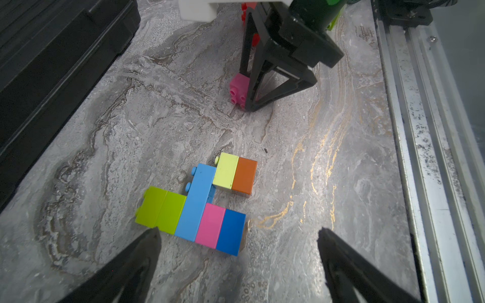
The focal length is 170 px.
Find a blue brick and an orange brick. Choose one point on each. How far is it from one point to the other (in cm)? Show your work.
Blue brick: pixel (187, 227), depth ~ 14.9 cm
Orange brick: pixel (245, 175), depth ~ 16.5 cm
Difference across the image ~ 6.5 cm
Depth difference = 16.5 - 14.9 = 1.6 cm
Total distance = sqrt(difference across the image**2 + depth difference**2) = sqrt(6.5**2 + 1.6**2) = 6.7 cm
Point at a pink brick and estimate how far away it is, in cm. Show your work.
Position in the image: (213, 216)
Opposite edges: (200, 223), (220, 228)
Size in pixels = sqrt((220 - 200)**2 + (228 - 223)**2) = 21 px
Actual size ~ 1.9 cm
Distance from the camera = focal length * actual size / size in pixels = 170 * 1.9 / 21 = 15.4 cm
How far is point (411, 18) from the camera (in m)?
0.270
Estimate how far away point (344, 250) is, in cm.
7.8
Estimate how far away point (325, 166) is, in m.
0.199
